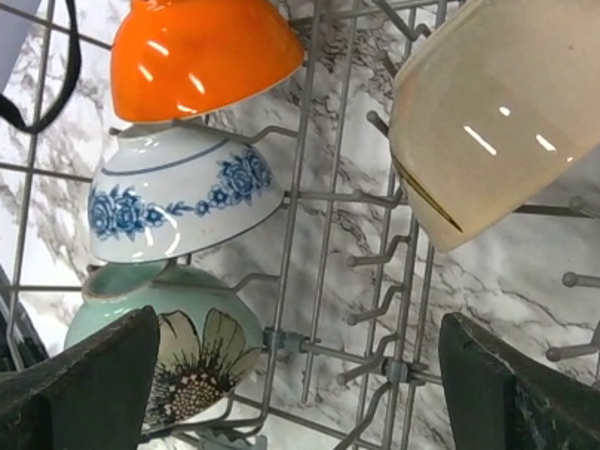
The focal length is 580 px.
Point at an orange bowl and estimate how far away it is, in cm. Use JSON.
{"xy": [199, 48], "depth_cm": 29.9}
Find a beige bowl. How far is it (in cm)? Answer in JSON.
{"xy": [548, 60], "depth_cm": 17.7}
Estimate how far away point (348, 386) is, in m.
0.366
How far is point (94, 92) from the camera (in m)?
0.554
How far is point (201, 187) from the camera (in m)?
0.300
